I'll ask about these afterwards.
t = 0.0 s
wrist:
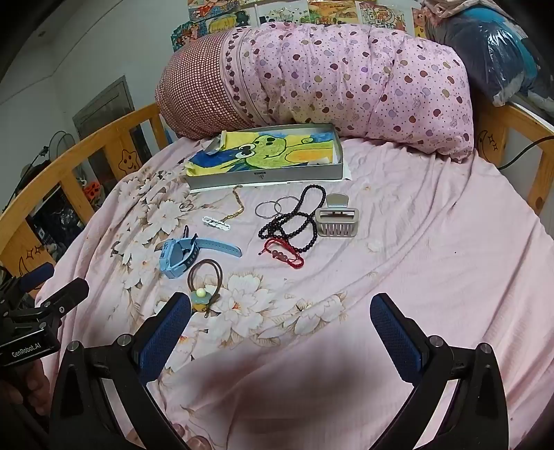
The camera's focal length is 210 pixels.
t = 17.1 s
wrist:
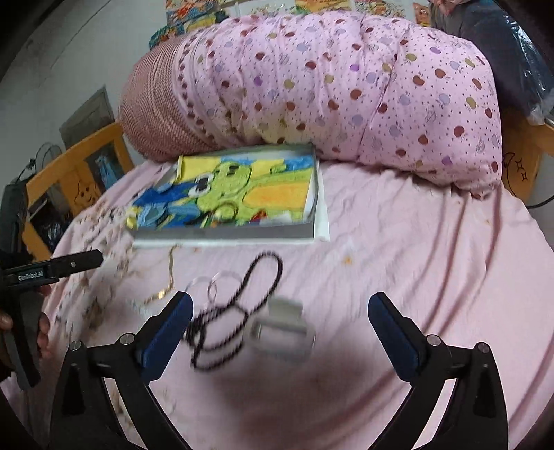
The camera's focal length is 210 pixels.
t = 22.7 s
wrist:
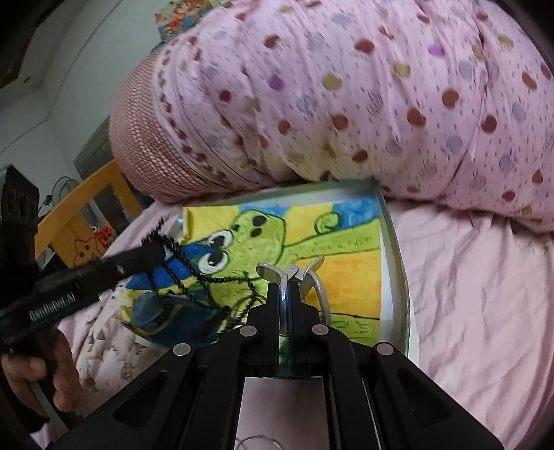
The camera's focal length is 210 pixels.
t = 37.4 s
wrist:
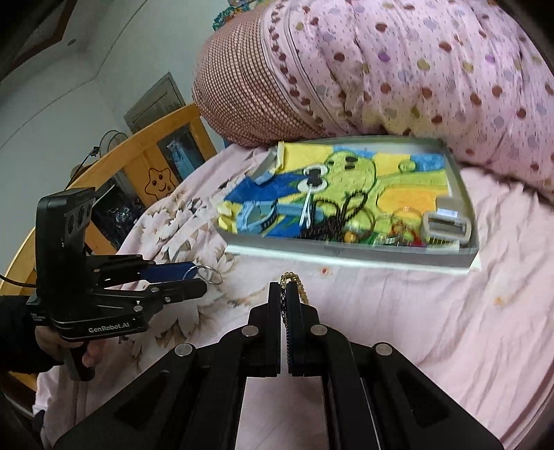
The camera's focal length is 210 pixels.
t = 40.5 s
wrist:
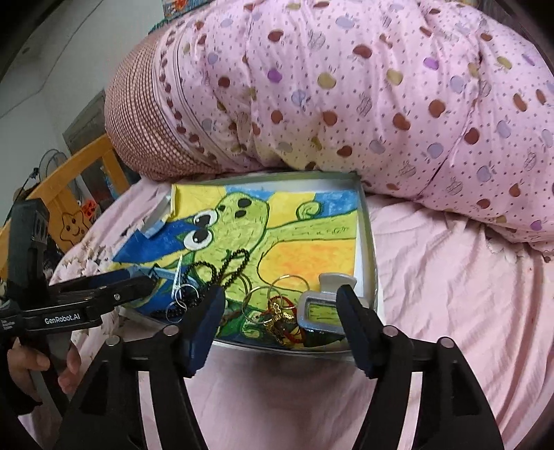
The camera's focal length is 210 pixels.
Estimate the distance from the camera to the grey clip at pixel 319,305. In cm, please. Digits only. 19.0
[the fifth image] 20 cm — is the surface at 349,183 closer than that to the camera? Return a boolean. false
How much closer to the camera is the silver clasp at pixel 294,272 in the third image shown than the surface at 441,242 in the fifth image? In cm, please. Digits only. 7.2
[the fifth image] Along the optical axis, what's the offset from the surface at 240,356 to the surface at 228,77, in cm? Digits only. 3.3
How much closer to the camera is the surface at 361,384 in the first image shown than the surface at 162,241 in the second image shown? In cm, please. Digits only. 18.4
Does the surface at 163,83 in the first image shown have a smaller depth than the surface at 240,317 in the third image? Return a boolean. false
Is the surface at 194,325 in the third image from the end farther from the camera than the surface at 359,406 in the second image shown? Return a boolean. true
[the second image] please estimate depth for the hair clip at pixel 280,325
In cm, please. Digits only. 17.7
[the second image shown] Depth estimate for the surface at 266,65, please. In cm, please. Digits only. 29.9
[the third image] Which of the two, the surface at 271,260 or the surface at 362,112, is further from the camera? surface at 271,260
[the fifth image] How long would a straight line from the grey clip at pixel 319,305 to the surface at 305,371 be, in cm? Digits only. 6.5
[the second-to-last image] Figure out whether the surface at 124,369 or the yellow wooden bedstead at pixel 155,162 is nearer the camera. surface at 124,369
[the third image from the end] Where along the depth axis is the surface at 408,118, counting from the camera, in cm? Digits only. 15.0
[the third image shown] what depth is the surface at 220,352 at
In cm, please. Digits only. 6.4
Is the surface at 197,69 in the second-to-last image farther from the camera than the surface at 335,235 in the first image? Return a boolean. true
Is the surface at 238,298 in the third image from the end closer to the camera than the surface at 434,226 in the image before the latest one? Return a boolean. false
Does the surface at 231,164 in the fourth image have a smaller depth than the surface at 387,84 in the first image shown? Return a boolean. false
